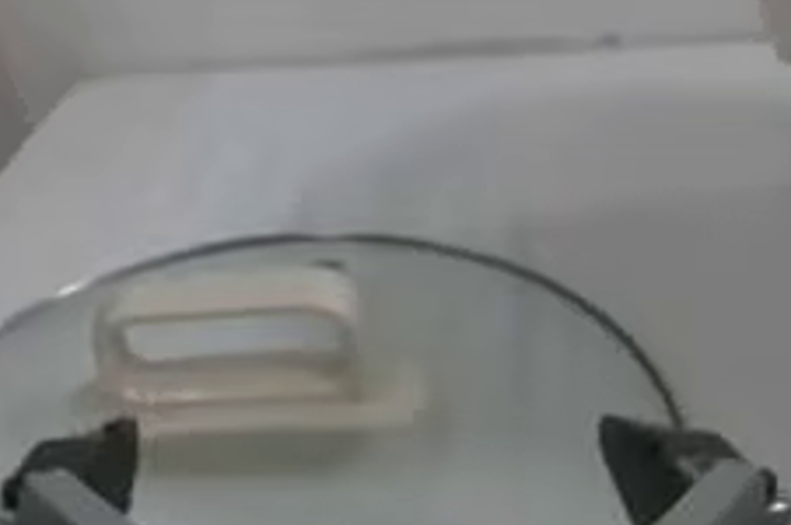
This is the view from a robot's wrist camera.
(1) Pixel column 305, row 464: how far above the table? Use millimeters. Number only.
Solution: 0
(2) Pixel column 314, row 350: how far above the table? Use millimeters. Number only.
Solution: 46
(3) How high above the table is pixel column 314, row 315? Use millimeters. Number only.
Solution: 63
